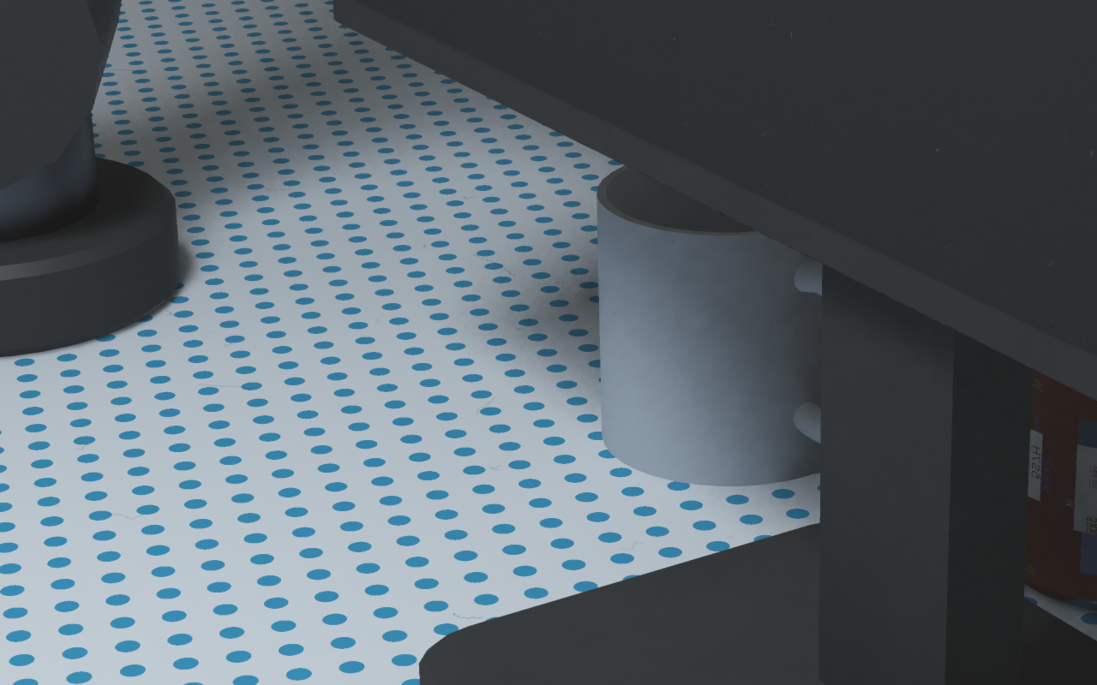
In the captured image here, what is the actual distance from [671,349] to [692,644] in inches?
5.32

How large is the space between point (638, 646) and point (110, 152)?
0.53m

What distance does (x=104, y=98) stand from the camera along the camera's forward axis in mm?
1349

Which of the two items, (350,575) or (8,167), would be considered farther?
(8,167)

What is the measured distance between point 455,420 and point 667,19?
25.5cm

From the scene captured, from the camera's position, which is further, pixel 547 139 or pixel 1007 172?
pixel 547 139

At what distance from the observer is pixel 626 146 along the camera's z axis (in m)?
0.81

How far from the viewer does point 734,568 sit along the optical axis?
86.4 centimetres

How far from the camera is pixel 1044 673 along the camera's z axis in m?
0.80

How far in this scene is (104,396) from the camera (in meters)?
1.02

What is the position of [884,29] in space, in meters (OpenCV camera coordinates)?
(0.079, -0.074, 0.692)

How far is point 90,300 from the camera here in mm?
1062

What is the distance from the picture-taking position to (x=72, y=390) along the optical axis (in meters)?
1.03

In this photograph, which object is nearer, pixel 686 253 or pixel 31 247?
pixel 686 253

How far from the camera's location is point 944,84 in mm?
676

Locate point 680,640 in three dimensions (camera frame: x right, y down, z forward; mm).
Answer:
(37, 84, 824)

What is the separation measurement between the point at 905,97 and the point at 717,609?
8.07 inches

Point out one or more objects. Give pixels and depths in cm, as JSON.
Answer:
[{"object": "mug", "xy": [704, 341], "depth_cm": 92.3}]
